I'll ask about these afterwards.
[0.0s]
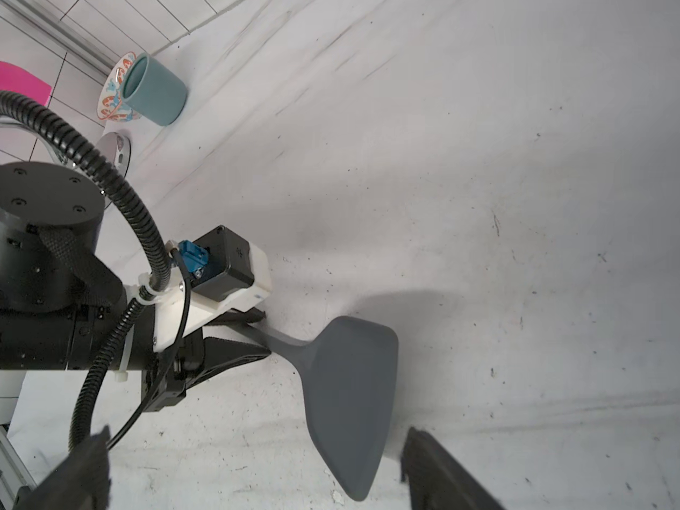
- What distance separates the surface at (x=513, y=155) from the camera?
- 270 millimetres
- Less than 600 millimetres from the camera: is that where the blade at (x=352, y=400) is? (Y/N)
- Y
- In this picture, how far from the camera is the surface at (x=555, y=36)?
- 279 millimetres
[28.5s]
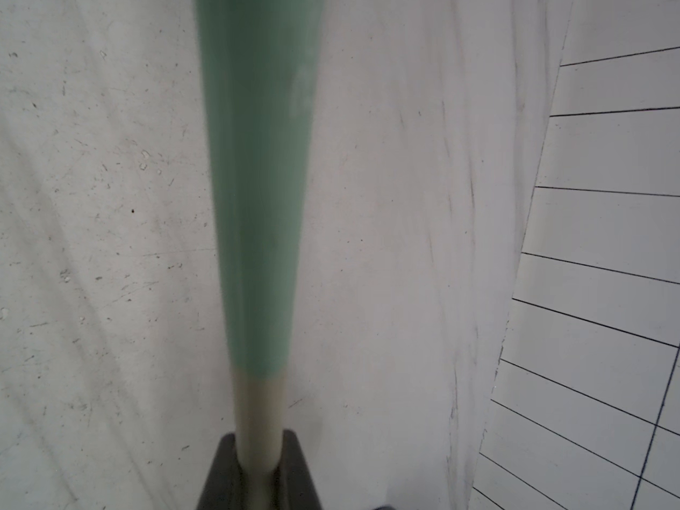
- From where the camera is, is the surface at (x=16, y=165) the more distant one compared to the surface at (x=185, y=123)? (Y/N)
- N
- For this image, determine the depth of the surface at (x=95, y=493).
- 173 millimetres
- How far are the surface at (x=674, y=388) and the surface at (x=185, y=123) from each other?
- 514 millimetres
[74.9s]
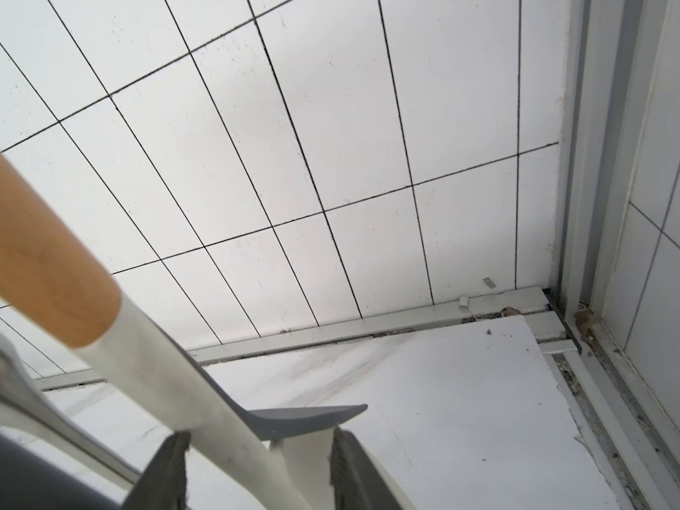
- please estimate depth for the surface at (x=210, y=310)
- 415 millimetres
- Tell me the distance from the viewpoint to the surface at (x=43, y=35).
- 220 millimetres
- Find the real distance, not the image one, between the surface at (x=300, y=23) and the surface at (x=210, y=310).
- 302 millimetres
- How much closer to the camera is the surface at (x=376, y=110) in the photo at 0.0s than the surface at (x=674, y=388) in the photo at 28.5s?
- 111 millimetres
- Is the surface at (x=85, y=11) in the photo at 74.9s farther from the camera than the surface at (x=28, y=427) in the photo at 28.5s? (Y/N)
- Y
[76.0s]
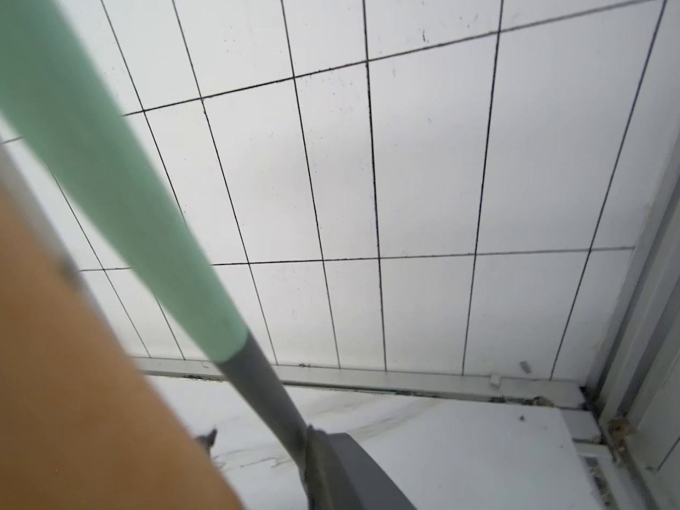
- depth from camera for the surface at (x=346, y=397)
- 394 millimetres
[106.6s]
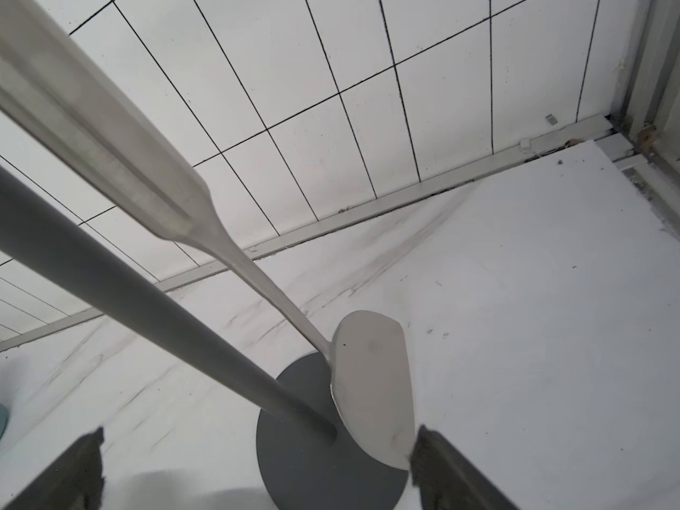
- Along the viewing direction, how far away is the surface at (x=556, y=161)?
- 401 millimetres
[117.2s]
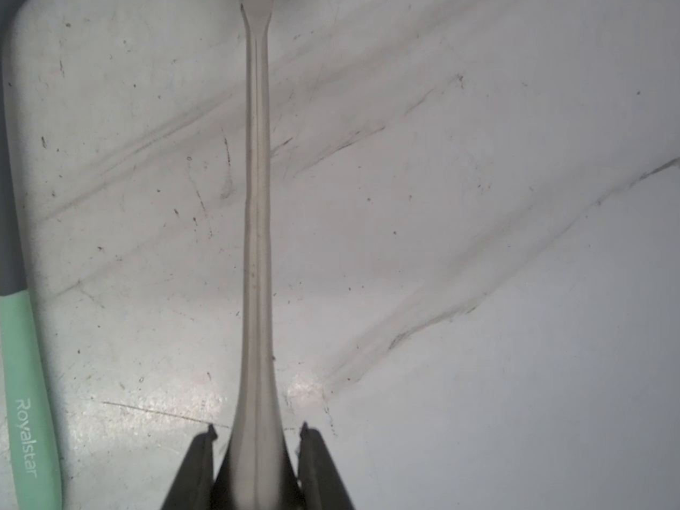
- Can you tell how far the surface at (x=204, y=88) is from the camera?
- 156 millimetres
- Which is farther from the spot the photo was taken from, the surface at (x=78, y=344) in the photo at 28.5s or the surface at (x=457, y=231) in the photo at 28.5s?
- the surface at (x=457, y=231) in the photo at 28.5s
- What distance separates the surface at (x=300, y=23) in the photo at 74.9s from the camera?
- 240 millimetres
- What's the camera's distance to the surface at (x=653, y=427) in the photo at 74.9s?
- 333 millimetres
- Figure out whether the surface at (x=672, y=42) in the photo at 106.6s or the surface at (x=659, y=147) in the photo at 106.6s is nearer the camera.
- the surface at (x=672, y=42) in the photo at 106.6s
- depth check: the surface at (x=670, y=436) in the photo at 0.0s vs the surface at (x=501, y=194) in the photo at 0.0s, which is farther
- the surface at (x=501, y=194) in the photo at 0.0s
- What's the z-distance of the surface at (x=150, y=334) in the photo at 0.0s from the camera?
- 229 millimetres
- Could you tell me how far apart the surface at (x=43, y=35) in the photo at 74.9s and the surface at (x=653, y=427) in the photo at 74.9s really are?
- 528 millimetres
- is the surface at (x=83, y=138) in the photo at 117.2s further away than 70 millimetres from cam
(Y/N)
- Y
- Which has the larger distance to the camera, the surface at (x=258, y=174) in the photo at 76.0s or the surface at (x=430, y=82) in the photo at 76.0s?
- the surface at (x=258, y=174) in the photo at 76.0s
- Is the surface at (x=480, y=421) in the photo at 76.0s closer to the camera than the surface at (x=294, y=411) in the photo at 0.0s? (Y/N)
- N
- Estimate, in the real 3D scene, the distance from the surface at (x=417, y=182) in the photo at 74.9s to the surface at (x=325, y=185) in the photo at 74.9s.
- 76 millimetres
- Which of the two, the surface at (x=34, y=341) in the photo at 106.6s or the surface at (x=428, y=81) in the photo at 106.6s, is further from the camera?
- the surface at (x=34, y=341) in the photo at 106.6s
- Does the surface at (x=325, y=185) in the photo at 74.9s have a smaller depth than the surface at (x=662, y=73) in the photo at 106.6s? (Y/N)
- Y
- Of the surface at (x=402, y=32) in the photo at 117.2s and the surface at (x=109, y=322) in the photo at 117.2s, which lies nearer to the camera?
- the surface at (x=109, y=322) in the photo at 117.2s
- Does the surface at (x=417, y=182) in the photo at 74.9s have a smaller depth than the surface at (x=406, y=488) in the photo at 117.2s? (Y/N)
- N
